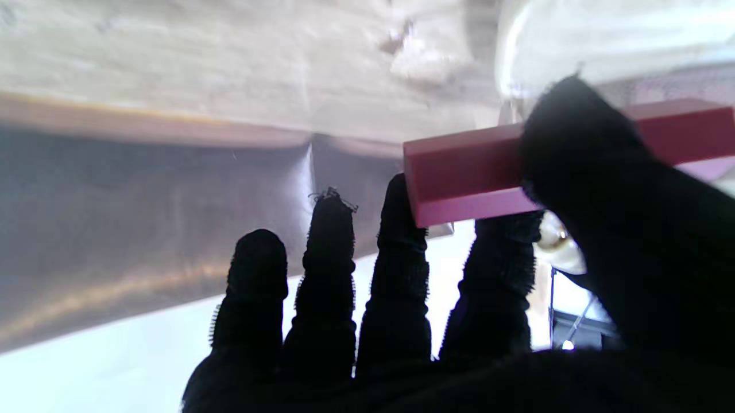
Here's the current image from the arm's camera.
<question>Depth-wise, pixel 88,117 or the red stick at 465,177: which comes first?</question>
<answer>the red stick at 465,177</answer>
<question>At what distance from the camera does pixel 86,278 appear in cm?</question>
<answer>29.4 cm</answer>
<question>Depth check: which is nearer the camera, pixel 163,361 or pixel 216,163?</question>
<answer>pixel 163,361</answer>
